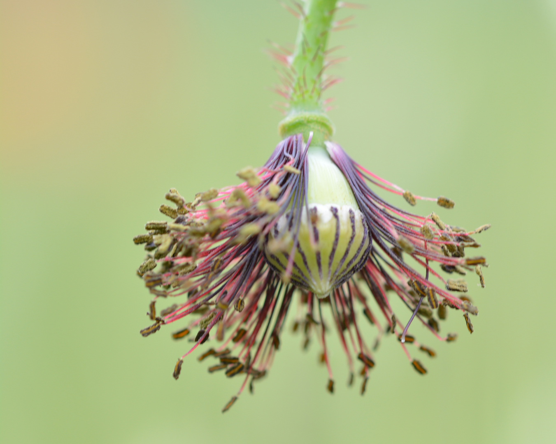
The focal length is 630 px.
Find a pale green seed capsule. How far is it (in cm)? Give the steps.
Location: (322, 232)
Edges: (312, 292), (327, 154)
Apparent size = sqrt((327 - 312)^2 + (292 - 154)^2) = 139 px
Physical size ≈ 1.0 cm
Distance from the camera = focal length * physical size / apparent size = 630 * 1.0 / 139 = 4.5 cm
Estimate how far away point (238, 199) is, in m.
0.047
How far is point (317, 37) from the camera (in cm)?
5.4
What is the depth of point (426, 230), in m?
0.049
